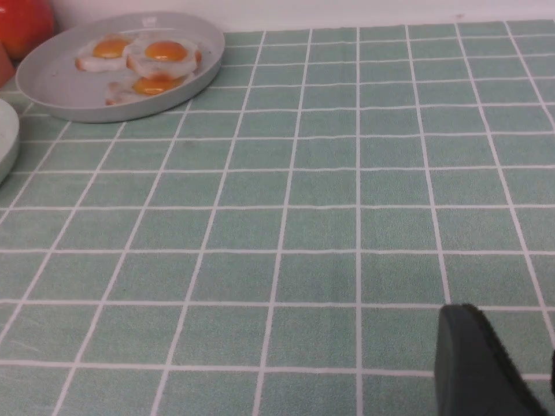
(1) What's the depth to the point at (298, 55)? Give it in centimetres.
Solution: 51.4cm
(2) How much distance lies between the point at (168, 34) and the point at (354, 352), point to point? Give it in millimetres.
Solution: 409mm
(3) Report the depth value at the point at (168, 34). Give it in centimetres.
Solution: 54.9cm
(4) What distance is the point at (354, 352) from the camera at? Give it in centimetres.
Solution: 26.3cm
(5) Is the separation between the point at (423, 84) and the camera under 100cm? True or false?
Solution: True
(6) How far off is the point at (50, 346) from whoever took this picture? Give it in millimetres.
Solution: 289mm
